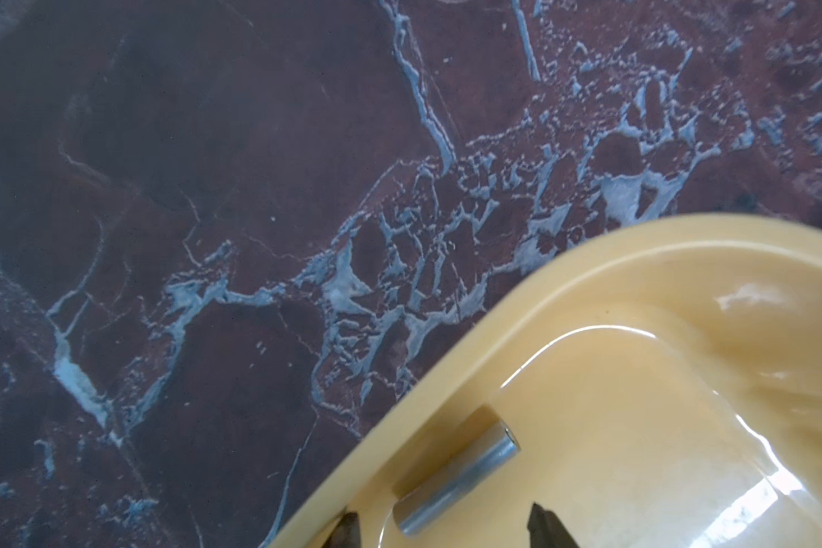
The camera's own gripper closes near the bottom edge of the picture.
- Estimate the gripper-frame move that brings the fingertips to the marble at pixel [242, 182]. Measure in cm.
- Head 8.0 centimeters to the left, 6.4 centimeters up and 9.2 centimeters forward.
